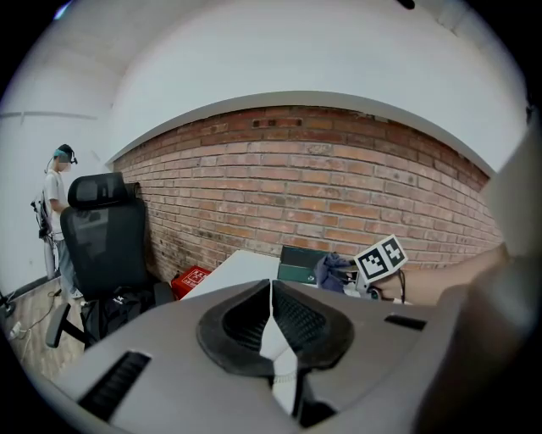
The distance from the camera to point (239, 197) is 0.61 m.
The camera sees the cloth @ (332, 270) at a depth of 0.33 m.
The nearer to the camera, of point (174, 152) and point (332, 143), is point (332, 143).
